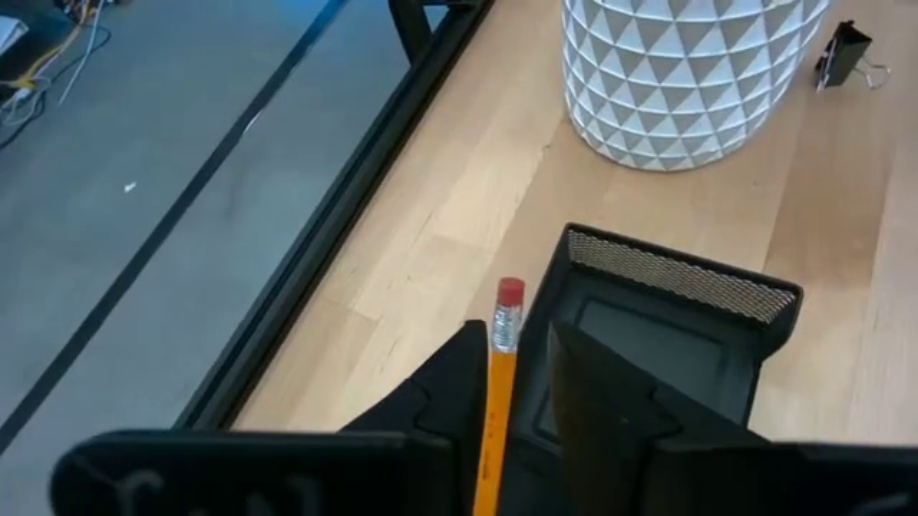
[request] If the white plant pot at (674, 72) were pushed sideways toward the image's middle, would it go left or right?
A) right
B) left
[reply] B)
[request] Which half of the photo would you search to find the black clip at (846, 58), right or left?
A) right
B) left
[reply] A)
